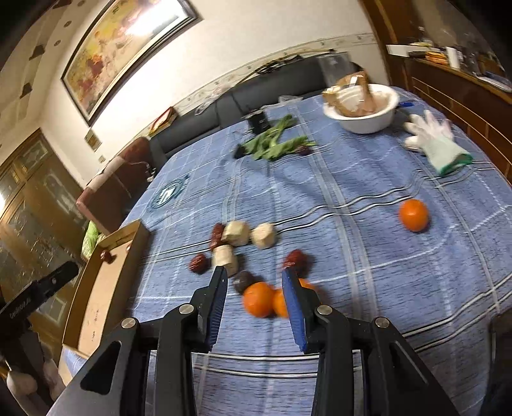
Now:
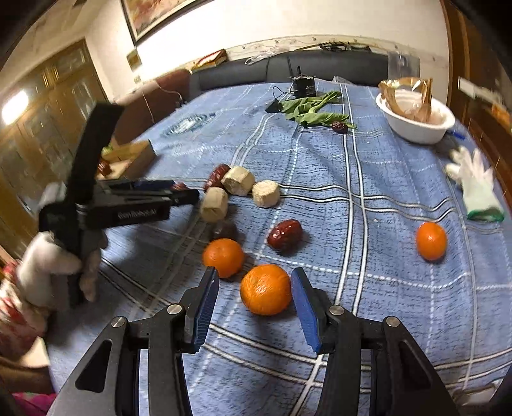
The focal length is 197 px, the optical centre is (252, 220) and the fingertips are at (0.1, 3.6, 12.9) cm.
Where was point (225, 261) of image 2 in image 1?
[260, 304]
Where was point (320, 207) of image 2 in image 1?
[313, 229]
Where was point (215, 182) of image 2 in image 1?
[218, 241]
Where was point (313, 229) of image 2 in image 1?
[314, 250]
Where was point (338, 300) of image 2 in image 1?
[354, 297]
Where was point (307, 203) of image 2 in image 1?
[301, 230]
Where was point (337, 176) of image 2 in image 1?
[317, 196]
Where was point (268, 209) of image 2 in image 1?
[272, 248]
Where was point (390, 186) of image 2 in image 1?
[364, 184]
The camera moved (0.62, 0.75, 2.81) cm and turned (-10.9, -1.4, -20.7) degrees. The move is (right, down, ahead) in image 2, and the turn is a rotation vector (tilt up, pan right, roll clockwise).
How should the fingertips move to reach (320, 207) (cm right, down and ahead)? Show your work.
In image 1: (313, 229)
Lens distortion: small
Corrected for the turn = (313, 229) rotated by (10.9, 1.4, 20.7) degrees = (318, 214)
Shift in y = 214 − 207 = 7 px, too small to triangulate
Depth by eye ≈ 18.3 cm
Right of the camera ≈ 6.5 cm
Down from the camera ≈ -1.3 cm
Offset = (right, down, depth) − fingertips = (6.5, -1.3, 18.3) − (0.1, 3.6, 12.9) = (6.4, -4.9, 5.4) cm
Between the fingers? no
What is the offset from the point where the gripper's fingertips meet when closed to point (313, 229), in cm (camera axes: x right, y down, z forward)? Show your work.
In image 1: (314, 250)
Lens distortion: small
Corrected for the turn = (314, 250) rotated by (10.9, 1.4, 20.7) degrees = (310, 234)
Shift in y = 234 − 229 = 5 px, too small to triangulate
Depth by eye ≈ 16.8 cm
Right of the camera = (x − centre x) × depth / focal length = (313 − 252) × 16.8 / 197 = 5.2 cm
Down from the camera = (y − centre y) × depth / focal length = (229 − 220) × 16.8 / 197 = 0.8 cm
Offset = (right, down, depth) − fingertips = (5.2, 0.8, 16.8) − (0.1, 3.6, 12.9) = (5.1, -2.8, 3.9) cm
Between the fingers? no
